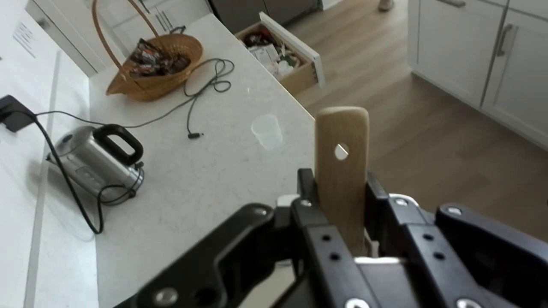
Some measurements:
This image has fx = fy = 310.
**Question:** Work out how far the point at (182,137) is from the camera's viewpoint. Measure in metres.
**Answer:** 0.925

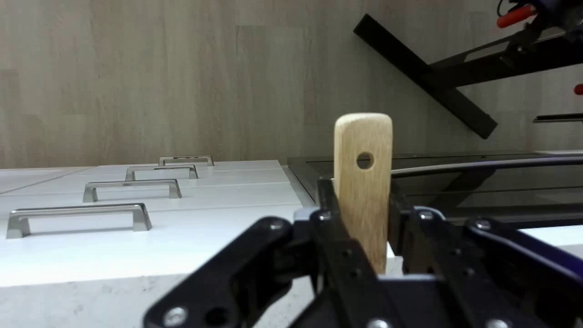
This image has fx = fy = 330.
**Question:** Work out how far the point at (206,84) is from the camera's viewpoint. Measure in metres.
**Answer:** 1.154

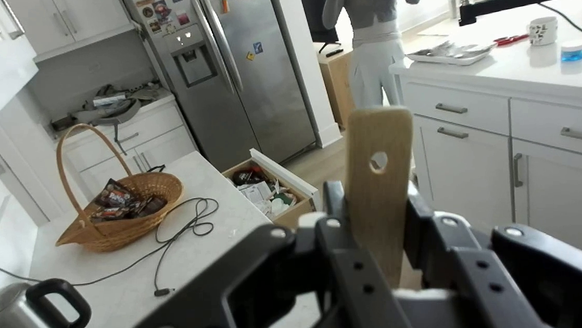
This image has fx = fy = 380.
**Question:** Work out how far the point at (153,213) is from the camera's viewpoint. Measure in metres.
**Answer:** 1.155

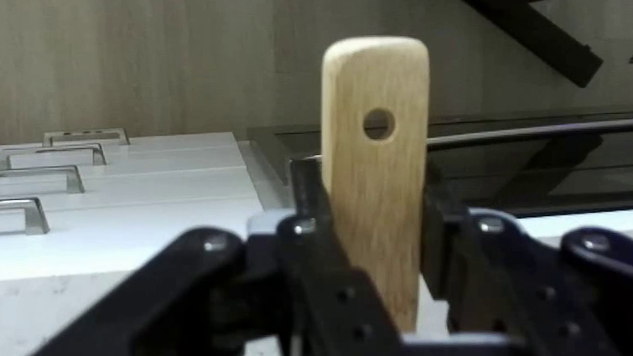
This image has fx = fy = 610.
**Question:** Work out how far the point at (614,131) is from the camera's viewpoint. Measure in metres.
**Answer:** 0.683

